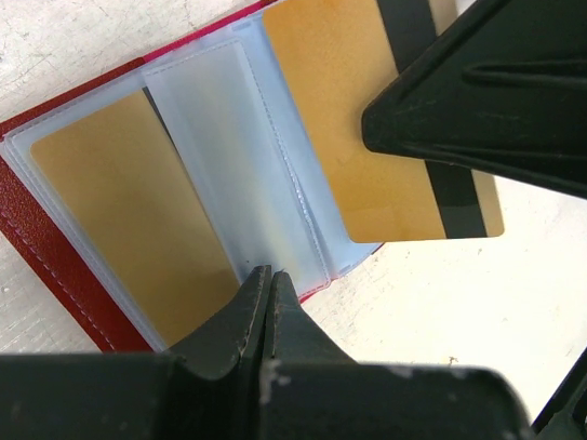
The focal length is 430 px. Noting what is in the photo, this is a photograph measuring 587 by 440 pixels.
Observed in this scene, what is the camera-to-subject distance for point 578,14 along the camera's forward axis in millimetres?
83

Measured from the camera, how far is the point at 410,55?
0.112 m

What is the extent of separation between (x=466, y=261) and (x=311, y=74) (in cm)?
13.9

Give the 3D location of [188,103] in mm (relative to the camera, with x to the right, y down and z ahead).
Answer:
(-32, -36, 130)

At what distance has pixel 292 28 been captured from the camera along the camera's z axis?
12.5 centimetres

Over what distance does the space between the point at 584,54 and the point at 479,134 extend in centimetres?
2.6

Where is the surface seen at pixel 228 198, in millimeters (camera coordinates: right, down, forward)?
(-22, -7, 141)

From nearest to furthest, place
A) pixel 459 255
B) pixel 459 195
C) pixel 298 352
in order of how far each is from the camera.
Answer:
pixel 298 352
pixel 459 195
pixel 459 255

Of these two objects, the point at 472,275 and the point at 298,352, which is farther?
the point at 472,275

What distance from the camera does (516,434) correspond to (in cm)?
3.0

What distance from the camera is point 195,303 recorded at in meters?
0.141

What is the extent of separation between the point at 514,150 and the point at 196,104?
8.9 centimetres

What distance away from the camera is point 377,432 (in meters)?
0.030

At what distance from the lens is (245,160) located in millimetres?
142

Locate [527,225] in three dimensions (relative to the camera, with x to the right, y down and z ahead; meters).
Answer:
(0.133, 0.003, 0.243)

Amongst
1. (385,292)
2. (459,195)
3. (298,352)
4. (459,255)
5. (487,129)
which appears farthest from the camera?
(459,255)

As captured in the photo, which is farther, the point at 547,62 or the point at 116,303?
the point at 116,303

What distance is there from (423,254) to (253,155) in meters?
0.103

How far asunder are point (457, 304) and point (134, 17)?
0.193 metres

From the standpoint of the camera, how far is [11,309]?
0.118 m

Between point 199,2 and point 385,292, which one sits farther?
point 385,292

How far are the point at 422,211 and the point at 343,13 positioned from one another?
0.205 ft

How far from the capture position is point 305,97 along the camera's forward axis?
13.5 centimetres
